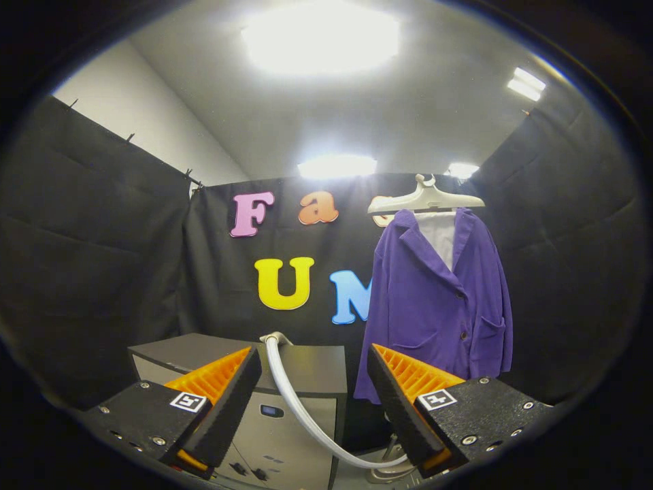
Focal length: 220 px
Prompt: Camera distance of the spot at (179, 202) in inches? Answer in JSON.
Response: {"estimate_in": 46.4}

Prompt: What's the distance to the spot at (287, 282) from the camera position in inches? Answer in JSON.
Response: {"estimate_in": 44.0}

Prompt: ok so the spot at (464, 168) and the spot at (171, 203), which one is further away from the camera in this shot
Answer in JSON.
Response: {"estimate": "spot at (464, 168)"}

Prompt: Which one is farther, camera-wise: the spot at (434, 145) or the spot at (379, 322)? Answer in JSON.
Response: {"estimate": "spot at (434, 145)"}

Prompt: How far are the spot at (464, 168) and the spot at (171, 203) from each other in inches? Answer in JSON.
Response: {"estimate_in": 147.6}

Prompt: What's the 3D distance the spot at (379, 322) to the spot at (383, 306) in inches? Answer in JSON.
Response: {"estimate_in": 2.0}

